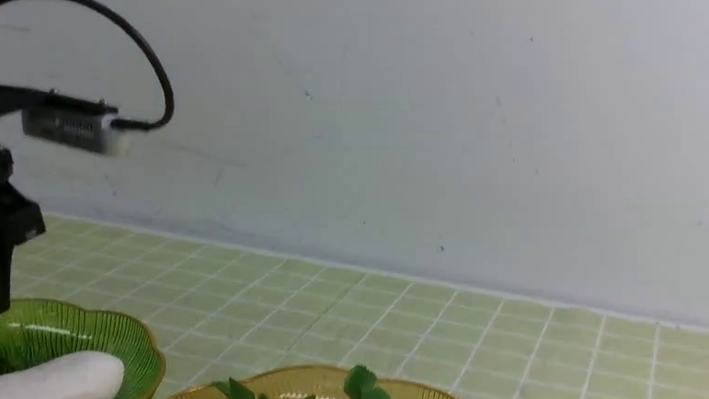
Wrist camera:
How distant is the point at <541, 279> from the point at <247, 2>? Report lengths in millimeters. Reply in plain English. Going straight from the point at <247, 2> to the point at <541, 279> covers 403 mm.
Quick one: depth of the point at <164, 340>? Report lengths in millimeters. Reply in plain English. The distance from the camera to the point at <164, 340> comes out to 719 mm.
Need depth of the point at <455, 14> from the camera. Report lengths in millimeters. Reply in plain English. The image puts the point at <455, 14> at a depth of 778 mm.
